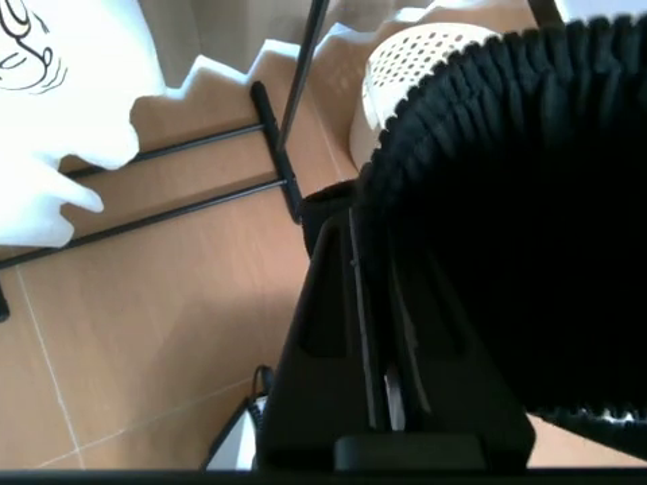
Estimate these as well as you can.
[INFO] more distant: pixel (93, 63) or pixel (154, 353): Pixel (154, 353)
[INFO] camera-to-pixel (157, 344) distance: 1.08 metres
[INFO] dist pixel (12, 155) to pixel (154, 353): 0.66 metres
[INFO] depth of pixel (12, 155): 0.53 metres
